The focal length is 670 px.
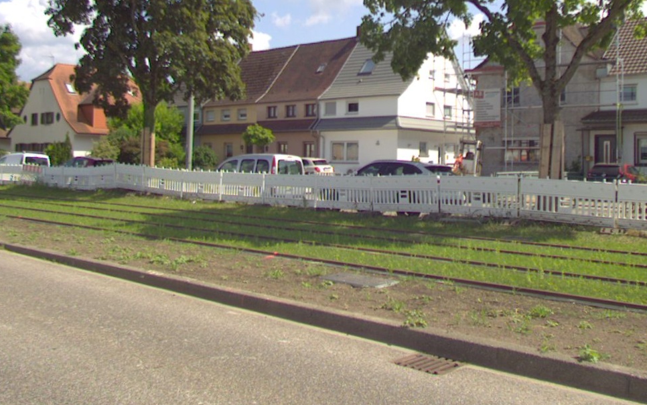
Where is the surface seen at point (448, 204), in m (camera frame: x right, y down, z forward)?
(3.08, 0.06, 16.45)

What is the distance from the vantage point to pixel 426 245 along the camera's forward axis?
12.9m

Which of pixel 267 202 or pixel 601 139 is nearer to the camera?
pixel 267 202

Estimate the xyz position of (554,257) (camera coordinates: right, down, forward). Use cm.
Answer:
(382, 87, 1105)

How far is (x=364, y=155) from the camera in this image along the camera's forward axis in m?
41.8

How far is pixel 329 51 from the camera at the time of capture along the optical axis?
4890 centimetres

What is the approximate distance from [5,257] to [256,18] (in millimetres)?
19002

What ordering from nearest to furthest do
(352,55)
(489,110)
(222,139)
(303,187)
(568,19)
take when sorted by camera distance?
(568,19), (303,187), (489,110), (352,55), (222,139)

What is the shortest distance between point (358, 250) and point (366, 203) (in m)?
7.08

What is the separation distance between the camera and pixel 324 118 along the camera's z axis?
4417 centimetres

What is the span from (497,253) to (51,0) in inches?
926

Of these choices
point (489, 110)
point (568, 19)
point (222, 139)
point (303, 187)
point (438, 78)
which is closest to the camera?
point (568, 19)

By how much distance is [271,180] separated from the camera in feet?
68.3

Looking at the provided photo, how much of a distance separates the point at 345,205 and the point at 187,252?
821cm

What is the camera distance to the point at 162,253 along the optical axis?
1110cm

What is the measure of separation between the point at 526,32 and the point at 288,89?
3075cm

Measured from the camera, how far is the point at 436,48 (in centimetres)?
1660

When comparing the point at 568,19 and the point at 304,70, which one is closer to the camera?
the point at 568,19

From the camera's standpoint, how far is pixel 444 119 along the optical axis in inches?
1417

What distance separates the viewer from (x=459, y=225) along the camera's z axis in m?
15.5

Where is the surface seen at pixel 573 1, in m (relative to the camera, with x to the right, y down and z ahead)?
(6.89, -5.37, 17.76)

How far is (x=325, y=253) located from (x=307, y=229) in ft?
13.6

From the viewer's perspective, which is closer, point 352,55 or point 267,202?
point 267,202
